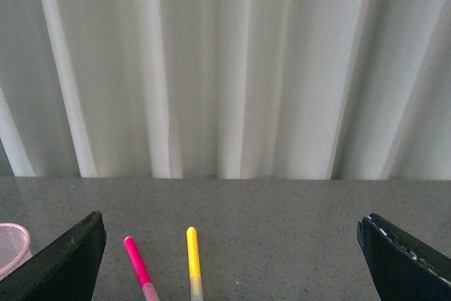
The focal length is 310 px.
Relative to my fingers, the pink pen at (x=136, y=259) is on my left.
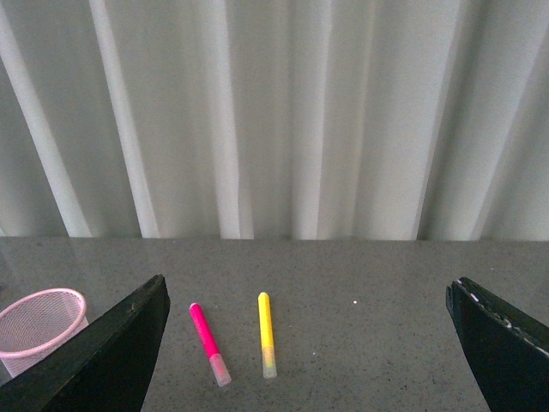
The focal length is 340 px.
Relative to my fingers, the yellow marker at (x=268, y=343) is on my left.
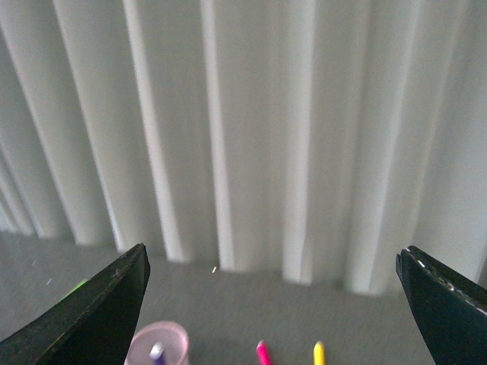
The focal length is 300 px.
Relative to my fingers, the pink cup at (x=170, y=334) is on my left.
